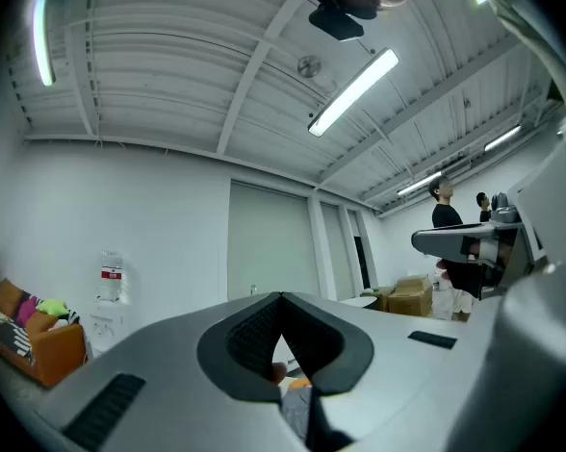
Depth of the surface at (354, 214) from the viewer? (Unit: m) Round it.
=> 3.7
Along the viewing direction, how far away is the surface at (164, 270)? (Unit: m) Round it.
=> 1.2
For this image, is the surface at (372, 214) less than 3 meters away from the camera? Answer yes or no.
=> No.
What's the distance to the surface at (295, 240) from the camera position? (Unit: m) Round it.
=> 2.3
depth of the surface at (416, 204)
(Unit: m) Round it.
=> 3.5
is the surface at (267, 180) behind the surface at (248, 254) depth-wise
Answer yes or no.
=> Yes.
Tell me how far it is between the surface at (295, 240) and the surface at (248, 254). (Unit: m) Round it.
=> 0.8
